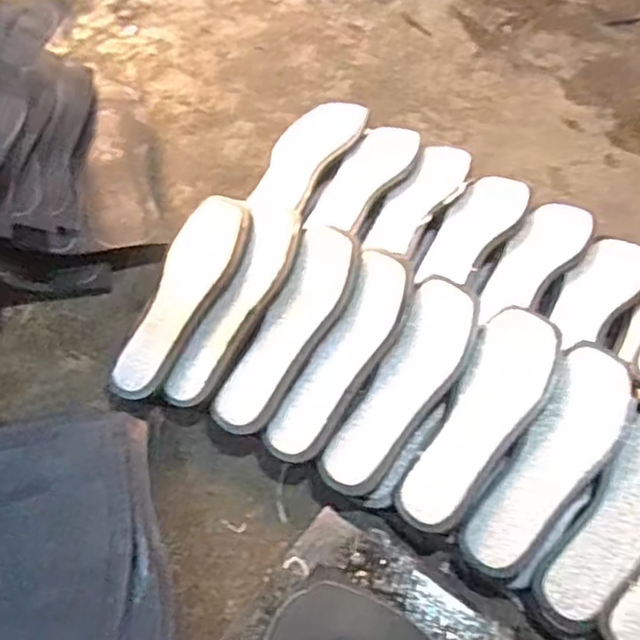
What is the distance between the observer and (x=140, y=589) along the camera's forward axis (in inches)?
20.16

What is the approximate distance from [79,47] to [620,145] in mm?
763

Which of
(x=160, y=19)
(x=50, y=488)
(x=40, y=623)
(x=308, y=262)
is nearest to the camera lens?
(x=40, y=623)

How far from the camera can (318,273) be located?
64.0cm

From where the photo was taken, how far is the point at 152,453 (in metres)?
0.603

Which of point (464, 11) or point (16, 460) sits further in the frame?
point (464, 11)

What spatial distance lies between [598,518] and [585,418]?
86 mm

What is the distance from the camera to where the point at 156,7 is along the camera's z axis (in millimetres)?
966

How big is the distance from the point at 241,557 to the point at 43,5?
59.6 cm

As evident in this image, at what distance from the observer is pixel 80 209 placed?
699mm

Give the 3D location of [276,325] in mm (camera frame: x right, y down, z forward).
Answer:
(-43, 6, 628)

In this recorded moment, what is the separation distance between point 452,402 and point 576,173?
1.308 feet

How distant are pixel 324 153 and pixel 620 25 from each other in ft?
1.837

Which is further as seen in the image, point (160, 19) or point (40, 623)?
point (160, 19)

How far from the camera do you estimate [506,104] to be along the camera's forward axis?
871 millimetres

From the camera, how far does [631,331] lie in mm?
645

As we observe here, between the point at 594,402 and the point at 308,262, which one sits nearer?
the point at 594,402

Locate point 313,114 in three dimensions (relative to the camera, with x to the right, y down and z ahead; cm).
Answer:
(-0.8, -26.3, 81.2)

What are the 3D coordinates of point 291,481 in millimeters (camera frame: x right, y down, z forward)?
(-27, 152, 596)

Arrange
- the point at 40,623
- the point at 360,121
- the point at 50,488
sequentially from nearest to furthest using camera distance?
the point at 40,623, the point at 50,488, the point at 360,121

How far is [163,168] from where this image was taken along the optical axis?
79.3cm

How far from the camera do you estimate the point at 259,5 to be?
0.977m

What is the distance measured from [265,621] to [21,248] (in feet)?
1.434
